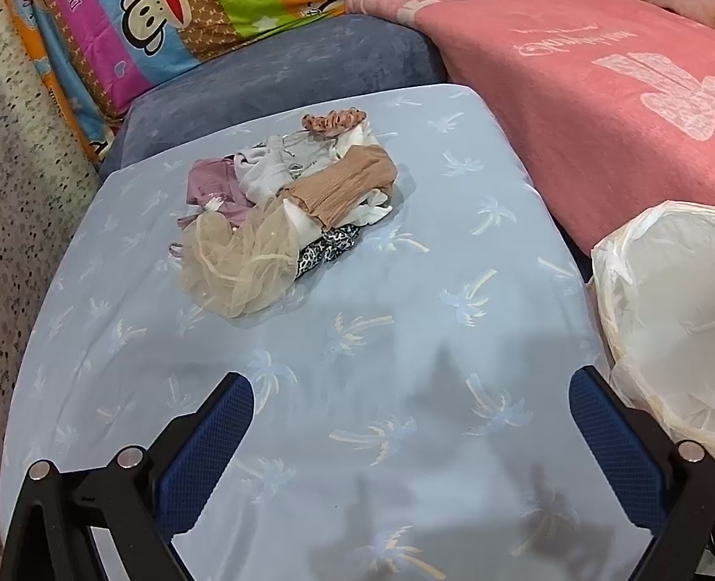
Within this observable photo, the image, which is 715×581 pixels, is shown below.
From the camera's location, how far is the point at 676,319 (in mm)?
361

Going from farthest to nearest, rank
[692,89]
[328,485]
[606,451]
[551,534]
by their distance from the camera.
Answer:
[692,89] > [328,485] > [551,534] > [606,451]

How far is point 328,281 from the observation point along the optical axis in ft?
1.10

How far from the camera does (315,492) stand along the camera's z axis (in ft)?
0.77

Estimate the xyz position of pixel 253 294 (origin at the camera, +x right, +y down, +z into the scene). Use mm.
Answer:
(-84, 4, 304)

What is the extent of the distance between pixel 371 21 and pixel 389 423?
0.94 meters

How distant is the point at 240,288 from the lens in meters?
0.30

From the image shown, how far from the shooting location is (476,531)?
0.646ft

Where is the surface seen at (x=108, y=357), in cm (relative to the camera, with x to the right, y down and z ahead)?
(-26.6, 7.4, 34.6)

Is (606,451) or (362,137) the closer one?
(606,451)

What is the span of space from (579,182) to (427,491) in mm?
456

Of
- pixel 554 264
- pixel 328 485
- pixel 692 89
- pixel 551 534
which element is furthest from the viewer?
pixel 692 89

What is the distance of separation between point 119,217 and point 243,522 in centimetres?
46.9

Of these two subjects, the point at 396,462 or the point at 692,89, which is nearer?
the point at 396,462

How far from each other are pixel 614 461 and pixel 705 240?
368mm

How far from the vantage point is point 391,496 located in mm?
223

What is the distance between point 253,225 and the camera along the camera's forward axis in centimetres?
33.1

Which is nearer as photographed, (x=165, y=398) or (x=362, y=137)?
(x=165, y=398)

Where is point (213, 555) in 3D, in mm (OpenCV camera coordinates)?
(-110, 190, 217)

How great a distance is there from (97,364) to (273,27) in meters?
0.96

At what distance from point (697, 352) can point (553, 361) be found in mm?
300

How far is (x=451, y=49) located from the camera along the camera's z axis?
0.61 meters

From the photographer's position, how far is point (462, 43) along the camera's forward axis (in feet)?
1.88
